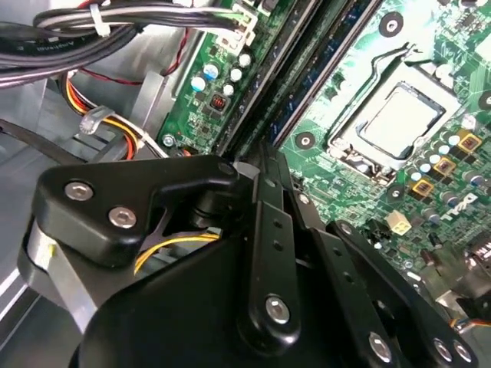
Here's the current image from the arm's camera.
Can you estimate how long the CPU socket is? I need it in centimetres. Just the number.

6.7

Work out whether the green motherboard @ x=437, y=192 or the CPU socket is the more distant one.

green motherboard

